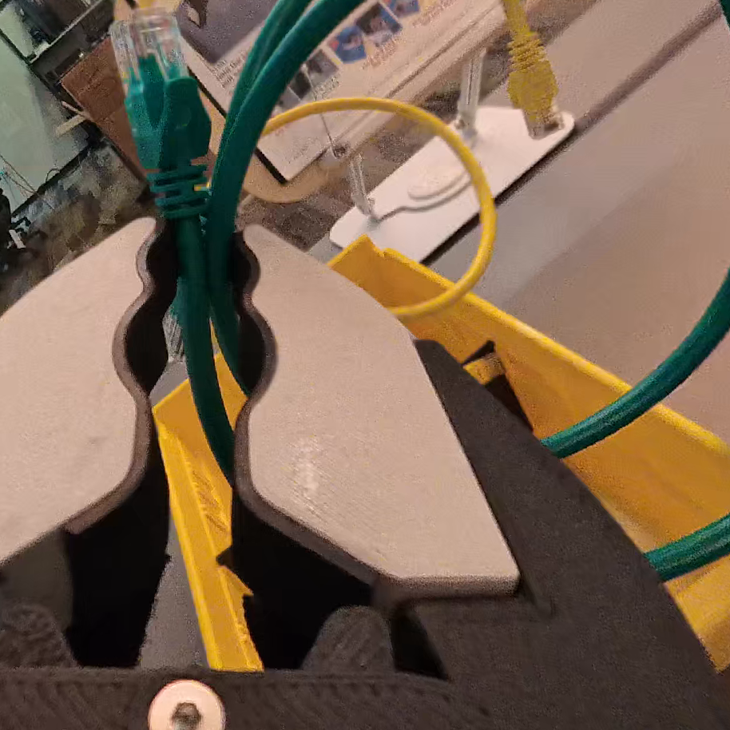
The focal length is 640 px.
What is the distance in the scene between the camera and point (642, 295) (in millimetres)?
464

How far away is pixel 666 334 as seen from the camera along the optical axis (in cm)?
43.8

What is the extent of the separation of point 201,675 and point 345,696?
0.012m

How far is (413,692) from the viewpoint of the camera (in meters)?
0.058

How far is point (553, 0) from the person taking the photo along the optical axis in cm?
258.5

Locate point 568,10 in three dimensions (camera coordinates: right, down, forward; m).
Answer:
(0.723, -1.318, 2.456)

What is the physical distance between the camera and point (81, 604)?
7.1 cm

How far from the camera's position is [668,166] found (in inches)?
20.89

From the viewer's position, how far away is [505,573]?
73 millimetres

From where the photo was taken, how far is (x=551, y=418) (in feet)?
1.267

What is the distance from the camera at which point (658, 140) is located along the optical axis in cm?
55.8

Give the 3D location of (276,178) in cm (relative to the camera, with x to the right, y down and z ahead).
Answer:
(-7.4, -15.5, 51.4)

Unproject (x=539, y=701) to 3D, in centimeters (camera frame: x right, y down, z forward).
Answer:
(1.3, 2.8, 6.4)

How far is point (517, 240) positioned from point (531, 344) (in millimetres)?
241
